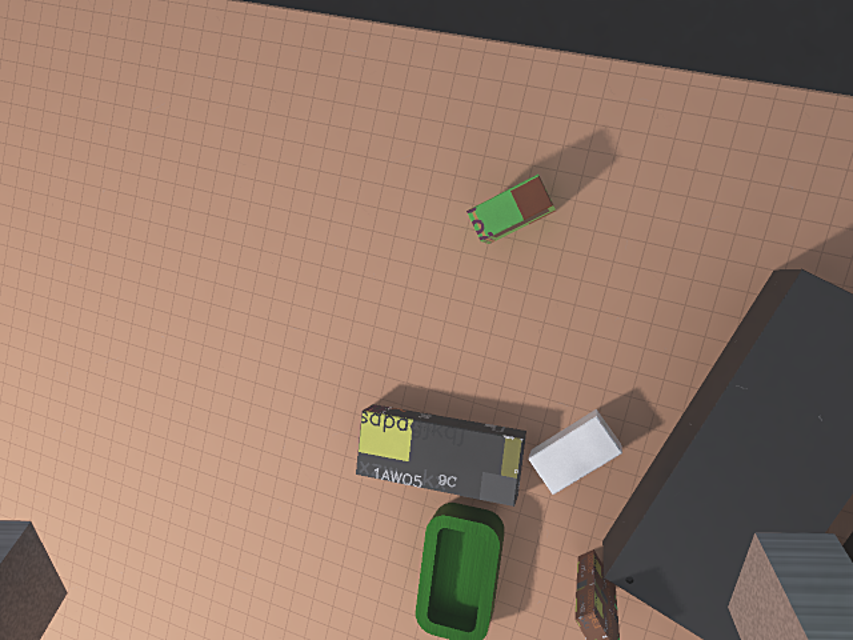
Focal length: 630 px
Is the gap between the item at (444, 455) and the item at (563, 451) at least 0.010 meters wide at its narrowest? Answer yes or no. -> No
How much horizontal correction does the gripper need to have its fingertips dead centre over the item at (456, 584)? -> 0.182 meters
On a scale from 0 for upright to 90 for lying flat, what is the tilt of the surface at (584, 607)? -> 0 degrees
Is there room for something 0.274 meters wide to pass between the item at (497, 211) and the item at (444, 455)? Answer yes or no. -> No
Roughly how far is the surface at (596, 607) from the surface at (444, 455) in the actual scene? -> 0.137 meters
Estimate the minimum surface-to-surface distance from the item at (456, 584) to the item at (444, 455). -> 0.015 meters
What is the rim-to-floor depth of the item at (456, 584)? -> 0.018 meters
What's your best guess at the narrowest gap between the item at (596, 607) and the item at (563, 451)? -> 0.053 meters
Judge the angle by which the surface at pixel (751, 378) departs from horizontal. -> 0 degrees
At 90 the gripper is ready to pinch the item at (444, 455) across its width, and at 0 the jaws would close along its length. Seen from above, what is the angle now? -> 7 degrees
